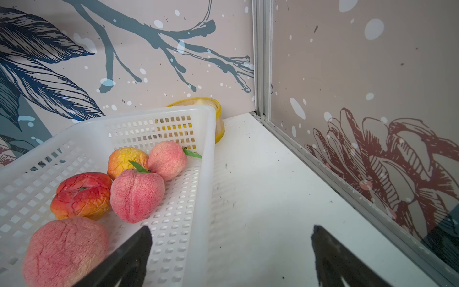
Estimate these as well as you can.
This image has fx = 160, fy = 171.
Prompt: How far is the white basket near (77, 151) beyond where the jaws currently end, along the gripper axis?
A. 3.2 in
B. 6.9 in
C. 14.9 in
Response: B. 6.9 in

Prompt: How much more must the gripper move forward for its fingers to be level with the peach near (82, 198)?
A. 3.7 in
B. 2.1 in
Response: A. 3.7 in

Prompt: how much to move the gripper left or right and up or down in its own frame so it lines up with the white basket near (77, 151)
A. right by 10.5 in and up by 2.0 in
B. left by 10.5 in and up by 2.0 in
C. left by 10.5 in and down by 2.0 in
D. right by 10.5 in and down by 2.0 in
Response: C. left by 10.5 in and down by 2.0 in

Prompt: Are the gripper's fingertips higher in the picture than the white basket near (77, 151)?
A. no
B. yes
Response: A. no

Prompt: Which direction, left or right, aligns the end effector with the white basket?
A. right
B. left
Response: B. left

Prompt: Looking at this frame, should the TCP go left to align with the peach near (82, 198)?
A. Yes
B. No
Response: A. Yes

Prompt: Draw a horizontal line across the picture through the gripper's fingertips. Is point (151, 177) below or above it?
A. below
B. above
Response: B. above

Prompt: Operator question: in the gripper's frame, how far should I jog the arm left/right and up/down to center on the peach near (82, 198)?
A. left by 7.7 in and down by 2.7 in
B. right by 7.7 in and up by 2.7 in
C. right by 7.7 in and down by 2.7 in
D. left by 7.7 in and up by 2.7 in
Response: A. left by 7.7 in and down by 2.7 in

